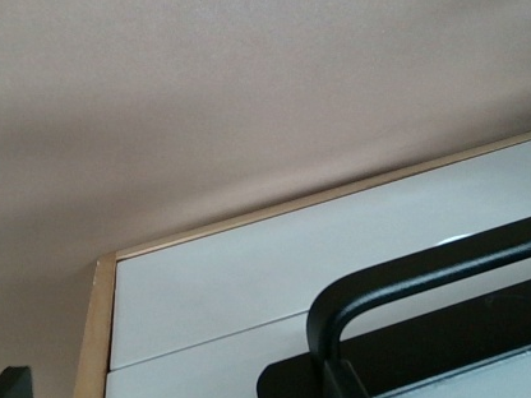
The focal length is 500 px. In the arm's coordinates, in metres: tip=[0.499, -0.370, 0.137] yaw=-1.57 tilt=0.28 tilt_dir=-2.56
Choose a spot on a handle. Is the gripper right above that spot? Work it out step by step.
Handle: at (463, 257)
Spot straight below the gripper: (157, 218)
Offset right in the picture ≈ 0.085 m
Offset up in the picture ≈ 0.042 m (measured in the arm's xy plane; from this camera angle, the point appears below the landing spot)
Picture right, in the arm's axes = (cos(yaw), sin(yaw)) = (cos(-1.57), sin(-1.57)) = (0.001, -1.000)
Picture up, in the arm's axes = (-sin(yaw), cos(yaw)) = (1.000, 0.001)
Move = offset right * picture right + offset up * picture up = 0.085 * (0.001, -1.000) + 0.042 * (1.000, 0.001) = (0.042, -0.085) m
New position = tip + move = (0.499, -0.370) + (0.042, -0.085) = (0.541, -0.455) m
Length of the move = sqrt(0.042^2 + (-0.085)^2) = 0.095 m
Lined up (within 0.02 m)? 0.095 >= 0.02, so no
